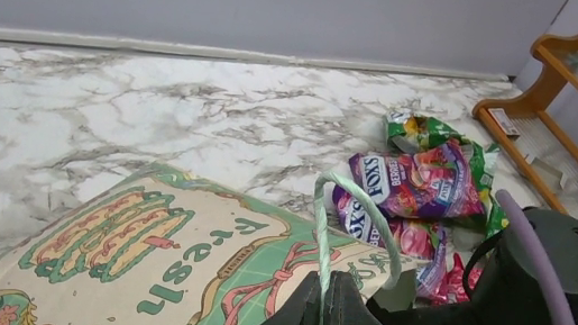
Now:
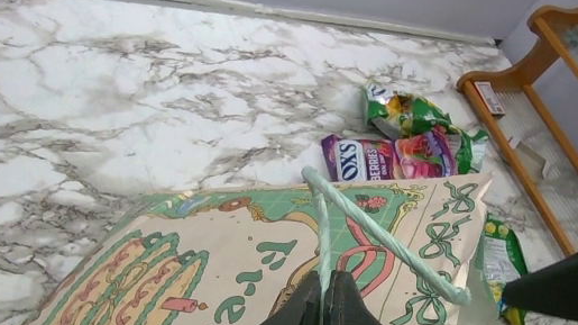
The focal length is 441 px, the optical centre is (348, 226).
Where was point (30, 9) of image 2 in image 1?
[112, 68]
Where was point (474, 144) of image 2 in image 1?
[486, 153]
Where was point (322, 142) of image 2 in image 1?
[349, 160]
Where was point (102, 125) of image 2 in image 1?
[165, 149]
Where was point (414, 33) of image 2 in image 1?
[431, 73]
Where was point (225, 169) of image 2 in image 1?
[265, 182]
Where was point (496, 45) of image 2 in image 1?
[510, 81]
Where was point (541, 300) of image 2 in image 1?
moved
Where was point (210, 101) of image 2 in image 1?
[252, 130]
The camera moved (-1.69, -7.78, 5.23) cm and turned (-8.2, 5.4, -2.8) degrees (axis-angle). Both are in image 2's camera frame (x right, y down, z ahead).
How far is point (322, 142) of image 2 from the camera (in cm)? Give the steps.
Same point in image 1: (349, 160)
Lens distortion: small
Corrected for the turn = (349, 160) rotated by (8.2, -5.4, 2.8) degrees = (312, 92)
Shift in y = 92 - 142 = -50 px
Pixels from centre = 92 - 226 = -134 px
Depth = (focal length * move down - pixels from centre * move ahead) / shift = (441 * (-7.78) - (-134) * 5.23) / (-50) = (-3430.98 - (-700.82)) / (-50) = -2730.16 / (-50) = 54.6 cm
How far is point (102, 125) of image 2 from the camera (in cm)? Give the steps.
Same point in image 1: (165, 149)
Lens distortion: small
Corrected for the turn = (165, 149) rotated by (8.2, -5.4, 2.8) degrees = (112, 66)
Shift in y = 66 - 125 = -59 px
Pixels from centre = 66 - 226 = -160 px
Depth = (focal length * move down - pixels from centre * move ahead) / shift = (441 * (-7.78) - (-160) * 5.23) / (-59) = (-3430.98 - (-836.8)) / (-59) = -2594.18 / (-59) = 44.0 cm
